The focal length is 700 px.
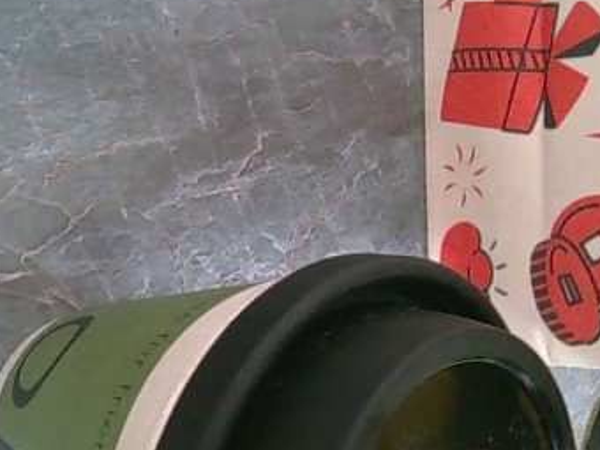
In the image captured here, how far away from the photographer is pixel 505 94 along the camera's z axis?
27.0 cm

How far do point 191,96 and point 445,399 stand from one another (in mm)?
147

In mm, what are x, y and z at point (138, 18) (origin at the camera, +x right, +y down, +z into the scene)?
(-50, -64, 214)

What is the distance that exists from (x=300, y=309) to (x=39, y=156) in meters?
0.119

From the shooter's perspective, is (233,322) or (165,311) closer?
(233,322)

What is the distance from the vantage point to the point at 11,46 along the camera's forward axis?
186 mm

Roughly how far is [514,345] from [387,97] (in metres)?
0.190

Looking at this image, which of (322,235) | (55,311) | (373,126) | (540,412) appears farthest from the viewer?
(373,126)

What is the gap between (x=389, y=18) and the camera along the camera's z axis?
0.293m

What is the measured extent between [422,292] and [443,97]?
0.188 meters

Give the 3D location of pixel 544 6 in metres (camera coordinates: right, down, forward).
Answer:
(0.084, -0.076, 0.260)

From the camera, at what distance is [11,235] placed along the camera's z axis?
183mm

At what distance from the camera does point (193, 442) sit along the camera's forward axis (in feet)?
0.296

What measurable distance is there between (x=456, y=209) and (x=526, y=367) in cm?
17.7

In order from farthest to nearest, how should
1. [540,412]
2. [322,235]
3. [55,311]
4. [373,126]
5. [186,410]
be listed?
[373,126]
[322,235]
[55,311]
[540,412]
[186,410]

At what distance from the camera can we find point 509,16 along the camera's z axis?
27.1cm

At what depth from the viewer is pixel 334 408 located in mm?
91

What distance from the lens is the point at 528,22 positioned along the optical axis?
0.869 feet

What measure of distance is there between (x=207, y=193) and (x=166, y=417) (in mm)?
137

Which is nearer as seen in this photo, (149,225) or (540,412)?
(540,412)

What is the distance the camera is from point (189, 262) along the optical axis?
8.73 inches

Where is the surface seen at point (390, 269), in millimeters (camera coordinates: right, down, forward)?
(14, 7, 114)

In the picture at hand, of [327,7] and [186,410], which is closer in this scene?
[186,410]
